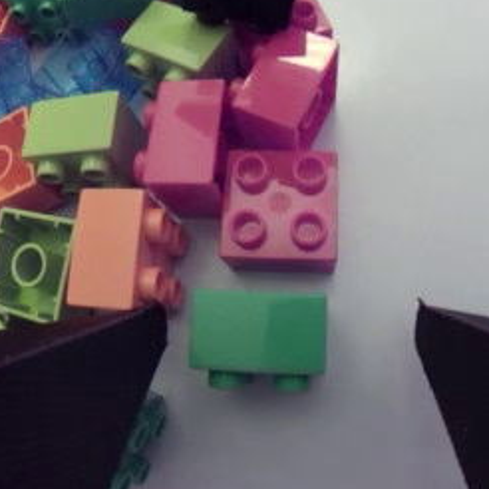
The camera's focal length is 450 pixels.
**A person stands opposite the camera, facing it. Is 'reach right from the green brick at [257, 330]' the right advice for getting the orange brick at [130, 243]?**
Yes.

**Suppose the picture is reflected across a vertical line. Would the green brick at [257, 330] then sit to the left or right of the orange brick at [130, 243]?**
Left.

